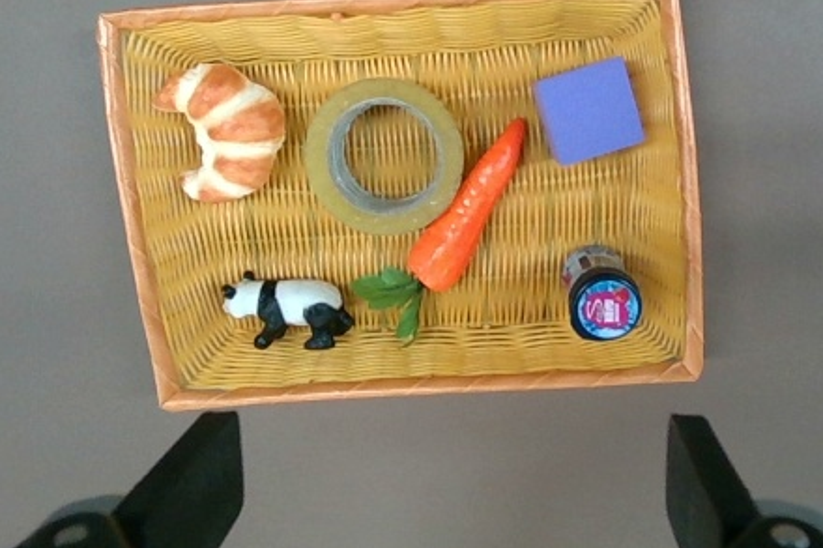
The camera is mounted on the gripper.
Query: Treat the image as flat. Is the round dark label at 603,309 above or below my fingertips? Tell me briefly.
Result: In the image, the round dark label at 603,309 is above the fingertips.
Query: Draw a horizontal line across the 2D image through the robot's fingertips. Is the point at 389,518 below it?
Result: Yes.
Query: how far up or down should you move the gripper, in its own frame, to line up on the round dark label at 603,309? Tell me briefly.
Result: Go 5.0 centimeters down.
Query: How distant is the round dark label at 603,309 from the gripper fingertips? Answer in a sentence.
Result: Distance from the claw tips to the round dark label at 603,309 is estimated at 33.2 centimeters.
